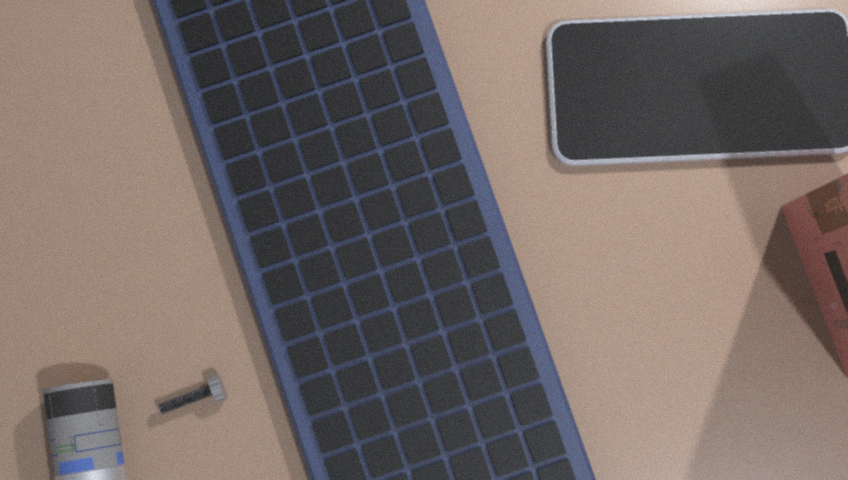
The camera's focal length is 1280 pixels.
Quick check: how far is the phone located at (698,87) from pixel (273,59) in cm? About 21.3cm.
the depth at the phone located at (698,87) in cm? Close to 64.2cm.
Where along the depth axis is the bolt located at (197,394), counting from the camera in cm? It's 62.4cm away.
